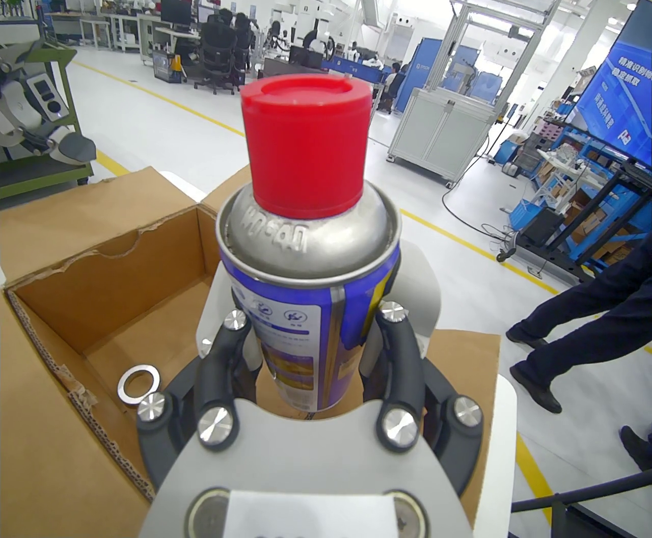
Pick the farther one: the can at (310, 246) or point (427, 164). For the can at (310, 246) versus point (427, 164), the deeper object is point (427, 164).
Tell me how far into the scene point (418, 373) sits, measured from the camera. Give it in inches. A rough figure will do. Point (418, 373) lies at roughly 3 in from the camera.
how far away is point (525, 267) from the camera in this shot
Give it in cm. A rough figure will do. The camera is separated from point (525, 267) by 200 cm.
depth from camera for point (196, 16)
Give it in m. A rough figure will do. From the lens, point (196, 16) is about 3.08 m away.
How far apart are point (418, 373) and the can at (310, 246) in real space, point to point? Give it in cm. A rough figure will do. From point (418, 373) to the can at (310, 246) it is 5 cm.
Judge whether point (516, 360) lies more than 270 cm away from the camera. No
